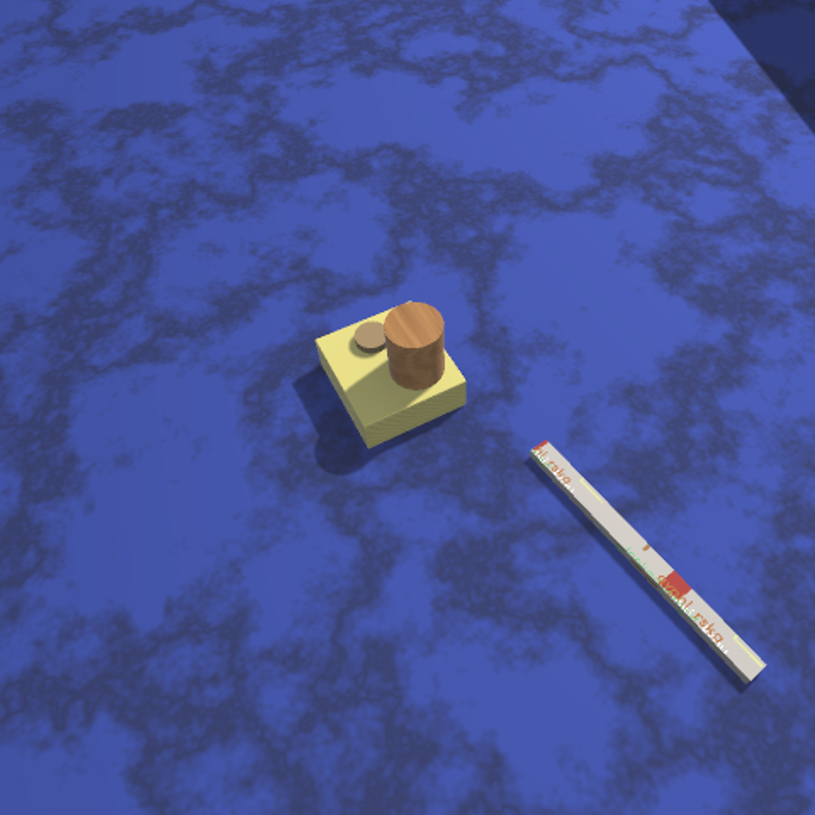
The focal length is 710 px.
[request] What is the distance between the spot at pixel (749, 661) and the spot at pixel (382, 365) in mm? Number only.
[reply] 297
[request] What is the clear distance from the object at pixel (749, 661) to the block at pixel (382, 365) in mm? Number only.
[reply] 62
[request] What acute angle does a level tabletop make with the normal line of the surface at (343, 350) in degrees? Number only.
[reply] 90
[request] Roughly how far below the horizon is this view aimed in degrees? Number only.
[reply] 56
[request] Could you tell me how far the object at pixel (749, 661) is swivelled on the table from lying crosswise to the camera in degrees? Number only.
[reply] 55
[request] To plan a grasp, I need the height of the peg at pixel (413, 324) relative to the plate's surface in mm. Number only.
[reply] 47
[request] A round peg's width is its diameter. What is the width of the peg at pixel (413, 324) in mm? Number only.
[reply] 39
